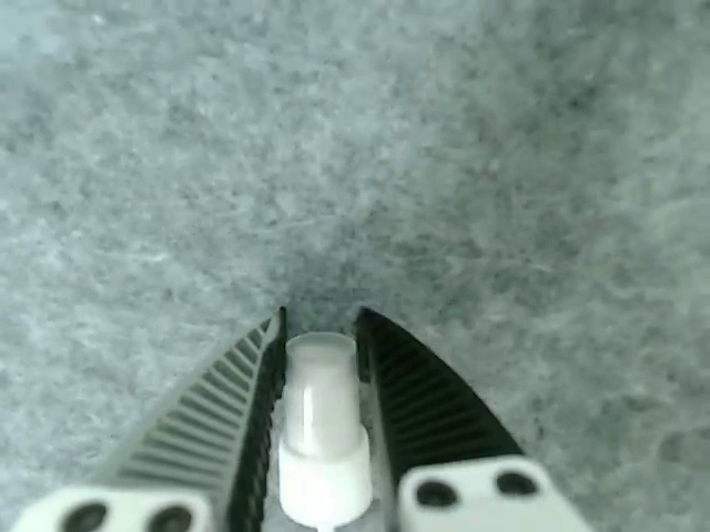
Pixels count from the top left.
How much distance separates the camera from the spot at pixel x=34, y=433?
13.1 centimeters
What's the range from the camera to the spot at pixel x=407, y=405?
9.5 centimeters
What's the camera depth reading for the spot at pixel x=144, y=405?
12.7 centimeters
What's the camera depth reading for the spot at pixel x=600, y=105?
9.8 centimeters
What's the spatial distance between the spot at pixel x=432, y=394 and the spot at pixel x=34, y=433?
10.6 centimeters
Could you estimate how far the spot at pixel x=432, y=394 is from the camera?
9.8 centimeters
